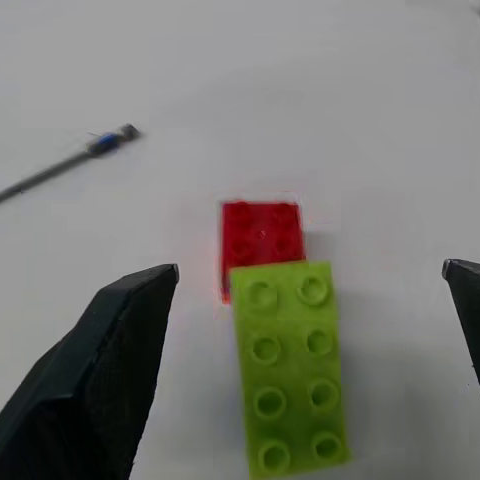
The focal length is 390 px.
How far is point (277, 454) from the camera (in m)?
0.105
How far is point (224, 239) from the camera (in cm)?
14.2
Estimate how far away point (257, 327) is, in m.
0.112
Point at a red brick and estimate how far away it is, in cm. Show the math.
Position in the image: (262, 235)
Endpoints: (221, 252), (304, 252)
Size in pixels = 304 - 221 = 83 px
True size ≈ 3.0 cm
Distance = focal length · true size / size in pixels = 390 · 3.0 / 83 = 14.1 cm
